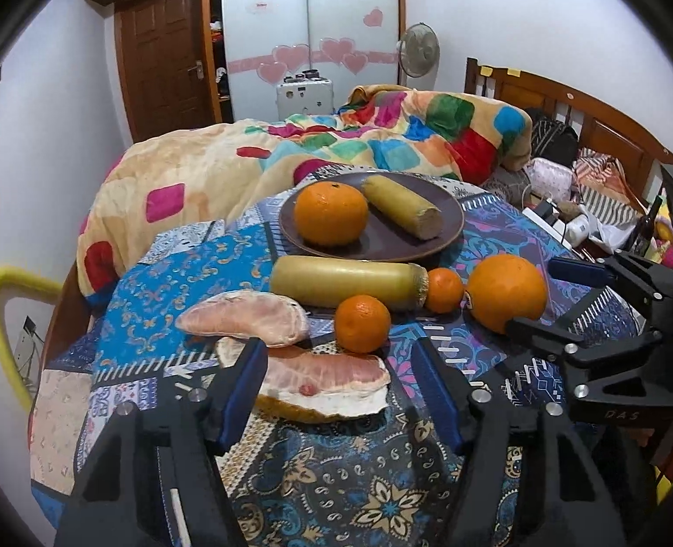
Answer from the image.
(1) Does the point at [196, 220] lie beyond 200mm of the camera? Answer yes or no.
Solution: yes
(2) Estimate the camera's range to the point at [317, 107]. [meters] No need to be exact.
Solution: 1.46
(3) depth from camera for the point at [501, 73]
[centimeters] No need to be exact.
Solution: 97
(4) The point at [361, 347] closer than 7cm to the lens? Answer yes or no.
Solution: no
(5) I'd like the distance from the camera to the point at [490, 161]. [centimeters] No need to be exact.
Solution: 55
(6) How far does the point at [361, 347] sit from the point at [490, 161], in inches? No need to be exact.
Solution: 25
